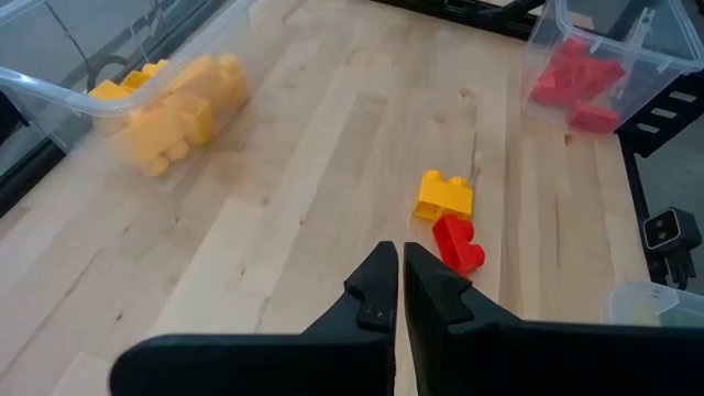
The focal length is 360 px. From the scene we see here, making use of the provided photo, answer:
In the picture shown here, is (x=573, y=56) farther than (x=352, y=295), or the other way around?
(x=573, y=56)

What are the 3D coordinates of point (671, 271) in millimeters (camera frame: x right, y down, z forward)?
(375, 83, 418)

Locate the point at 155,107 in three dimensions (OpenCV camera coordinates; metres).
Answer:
(-0.203, -0.096, 0.361)

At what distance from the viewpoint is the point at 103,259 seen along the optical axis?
0.368 m

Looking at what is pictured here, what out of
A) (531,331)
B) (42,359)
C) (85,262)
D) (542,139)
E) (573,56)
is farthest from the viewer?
(542,139)

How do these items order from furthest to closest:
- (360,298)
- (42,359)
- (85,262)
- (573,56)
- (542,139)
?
(542,139) > (573,56) > (85,262) > (42,359) > (360,298)

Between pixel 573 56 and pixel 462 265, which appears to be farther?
pixel 573 56

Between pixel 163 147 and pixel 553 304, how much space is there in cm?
48.1

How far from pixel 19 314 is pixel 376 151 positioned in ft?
1.380

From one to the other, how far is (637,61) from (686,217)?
20.5 cm

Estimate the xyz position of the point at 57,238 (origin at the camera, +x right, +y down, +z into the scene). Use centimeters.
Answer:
(-31.5, 3.9, 37.4)

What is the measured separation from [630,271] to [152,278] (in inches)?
21.73

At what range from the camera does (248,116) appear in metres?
0.506

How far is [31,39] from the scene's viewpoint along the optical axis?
36.8cm

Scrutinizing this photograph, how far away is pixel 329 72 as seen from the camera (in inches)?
22.97

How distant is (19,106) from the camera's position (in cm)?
34.0

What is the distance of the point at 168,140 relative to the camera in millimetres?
411

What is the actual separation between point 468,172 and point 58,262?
489mm

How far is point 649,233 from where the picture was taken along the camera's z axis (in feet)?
1.479

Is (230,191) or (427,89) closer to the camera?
(230,191)

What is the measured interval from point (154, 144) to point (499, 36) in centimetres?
66.0

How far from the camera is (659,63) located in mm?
447

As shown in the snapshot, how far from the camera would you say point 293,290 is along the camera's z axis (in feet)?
1.222
